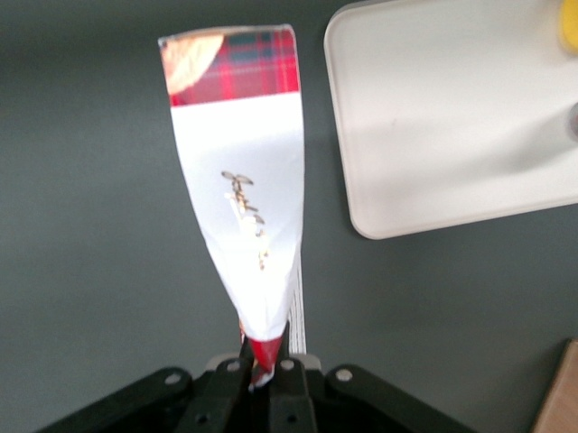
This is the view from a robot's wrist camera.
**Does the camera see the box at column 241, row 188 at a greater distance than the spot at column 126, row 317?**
no

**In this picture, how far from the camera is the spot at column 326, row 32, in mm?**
The depth is 386mm.

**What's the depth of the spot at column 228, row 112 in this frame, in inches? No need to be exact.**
It's about 5in away.

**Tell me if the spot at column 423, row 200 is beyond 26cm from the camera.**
yes

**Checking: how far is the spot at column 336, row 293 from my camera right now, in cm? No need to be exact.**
Its depth is about 46cm.

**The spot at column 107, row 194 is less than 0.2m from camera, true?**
no

